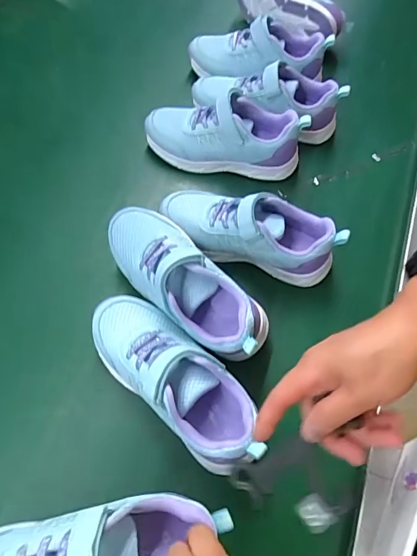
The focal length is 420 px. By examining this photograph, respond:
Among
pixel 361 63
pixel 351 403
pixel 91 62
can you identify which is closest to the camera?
pixel 351 403

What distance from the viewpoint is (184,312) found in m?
0.426

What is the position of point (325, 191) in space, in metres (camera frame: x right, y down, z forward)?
(0.164, -0.120, 0.584)

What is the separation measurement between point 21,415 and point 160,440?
161 mm

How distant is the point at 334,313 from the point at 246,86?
0.341 metres

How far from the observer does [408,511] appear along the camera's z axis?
1.016ft

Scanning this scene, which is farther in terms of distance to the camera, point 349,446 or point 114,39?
point 114,39

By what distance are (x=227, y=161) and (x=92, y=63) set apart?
793 millimetres

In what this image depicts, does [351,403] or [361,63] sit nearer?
[351,403]

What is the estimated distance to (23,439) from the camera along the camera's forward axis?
465 millimetres

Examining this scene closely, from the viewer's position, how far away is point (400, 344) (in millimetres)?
277

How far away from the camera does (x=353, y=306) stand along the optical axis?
1.719 feet

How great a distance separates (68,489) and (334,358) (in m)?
0.335

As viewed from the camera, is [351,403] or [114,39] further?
[114,39]

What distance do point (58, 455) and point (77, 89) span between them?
1.019 m

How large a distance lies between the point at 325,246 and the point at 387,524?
261 mm

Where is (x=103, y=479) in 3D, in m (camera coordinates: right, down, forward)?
(-0.114, 0.221, 0.457)

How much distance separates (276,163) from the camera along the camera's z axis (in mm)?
559

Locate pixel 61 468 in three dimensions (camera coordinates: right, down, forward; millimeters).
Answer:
(-162, 209, 459)

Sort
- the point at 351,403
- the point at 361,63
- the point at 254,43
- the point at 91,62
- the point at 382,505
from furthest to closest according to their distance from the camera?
the point at 91,62
the point at 361,63
the point at 254,43
the point at 382,505
the point at 351,403

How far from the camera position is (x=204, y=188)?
57.9 cm

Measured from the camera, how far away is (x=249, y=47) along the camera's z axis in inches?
24.99

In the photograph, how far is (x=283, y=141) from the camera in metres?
0.535
